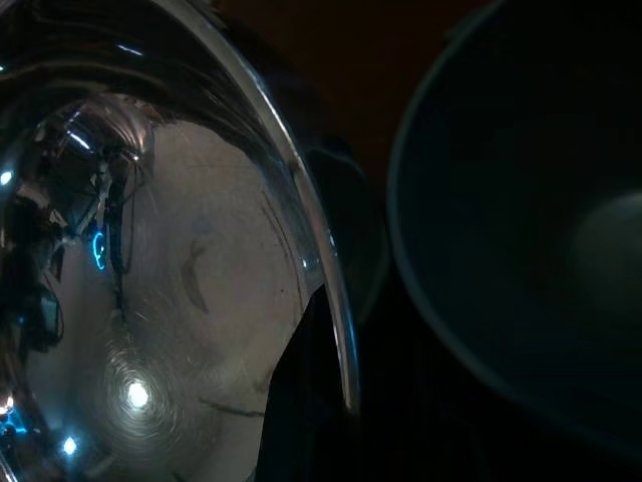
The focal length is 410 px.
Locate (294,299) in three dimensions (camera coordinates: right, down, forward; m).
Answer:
(-0.008, 0.019, 0.121)

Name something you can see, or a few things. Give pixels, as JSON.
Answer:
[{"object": "small dark bowl", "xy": [522, 221]}]

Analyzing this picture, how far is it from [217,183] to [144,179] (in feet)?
0.113

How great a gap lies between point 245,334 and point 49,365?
0.105 m

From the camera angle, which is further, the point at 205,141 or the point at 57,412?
the point at 57,412

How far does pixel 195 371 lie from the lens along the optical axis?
14.7 cm

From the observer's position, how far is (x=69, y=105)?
5.98 inches

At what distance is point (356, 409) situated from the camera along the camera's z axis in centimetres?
6.6

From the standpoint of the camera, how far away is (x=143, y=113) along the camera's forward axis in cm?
13.8

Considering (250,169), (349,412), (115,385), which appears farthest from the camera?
(115,385)

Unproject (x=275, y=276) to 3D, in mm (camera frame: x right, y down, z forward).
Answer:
(-14, 12, 124)

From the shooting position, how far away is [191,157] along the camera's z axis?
5.23 inches

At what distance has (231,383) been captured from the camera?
0.457ft

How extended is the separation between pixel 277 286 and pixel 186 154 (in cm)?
5.3

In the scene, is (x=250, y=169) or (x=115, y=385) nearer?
(x=250, y=169)

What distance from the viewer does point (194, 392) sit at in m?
0.148

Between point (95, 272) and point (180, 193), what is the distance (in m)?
0.060

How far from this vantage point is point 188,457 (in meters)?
0.148
